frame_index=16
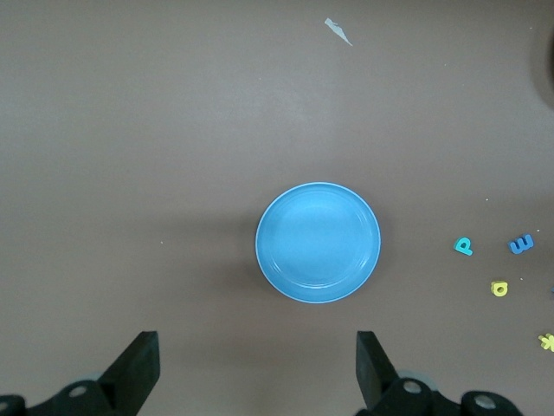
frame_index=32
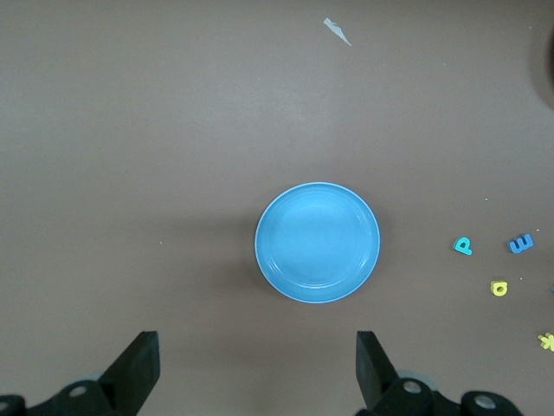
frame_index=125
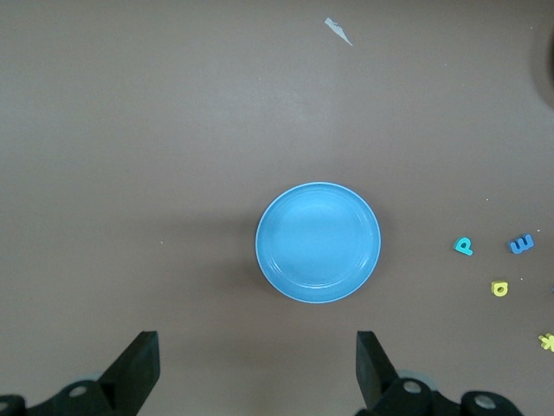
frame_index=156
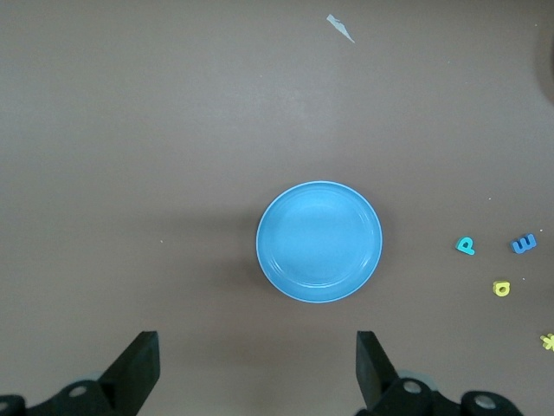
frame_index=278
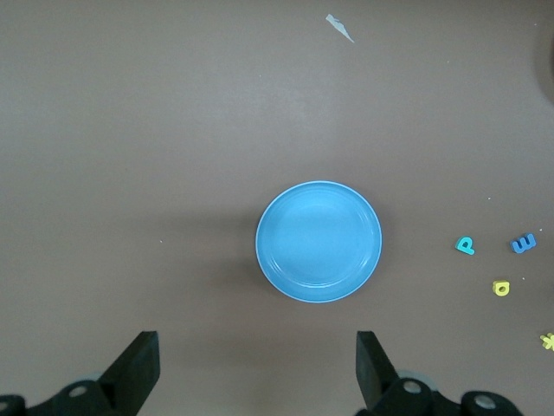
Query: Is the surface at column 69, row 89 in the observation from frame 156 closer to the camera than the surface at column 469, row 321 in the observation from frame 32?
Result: yes
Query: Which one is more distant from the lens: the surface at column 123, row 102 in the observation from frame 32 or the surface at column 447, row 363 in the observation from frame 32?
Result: the surface at column 447, row 363 in the observation from frame 32
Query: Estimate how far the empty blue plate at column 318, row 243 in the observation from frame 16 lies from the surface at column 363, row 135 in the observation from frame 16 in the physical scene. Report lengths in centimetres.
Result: 18.4cm
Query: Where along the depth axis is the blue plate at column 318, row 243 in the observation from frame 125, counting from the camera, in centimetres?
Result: 54.4cm
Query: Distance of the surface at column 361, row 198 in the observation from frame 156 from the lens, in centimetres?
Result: 51.2cm
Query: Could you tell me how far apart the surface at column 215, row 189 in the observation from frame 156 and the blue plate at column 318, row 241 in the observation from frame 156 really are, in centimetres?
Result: 18.3cm
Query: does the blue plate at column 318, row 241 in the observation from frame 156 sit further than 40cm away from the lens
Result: yes
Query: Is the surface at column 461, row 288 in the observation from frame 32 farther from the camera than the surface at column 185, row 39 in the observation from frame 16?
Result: yes
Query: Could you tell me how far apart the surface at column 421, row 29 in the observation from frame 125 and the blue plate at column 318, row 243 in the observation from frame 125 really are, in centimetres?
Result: 36.4cm
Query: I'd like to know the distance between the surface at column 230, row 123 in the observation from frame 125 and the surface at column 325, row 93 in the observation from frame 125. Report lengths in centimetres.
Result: 15.2cm
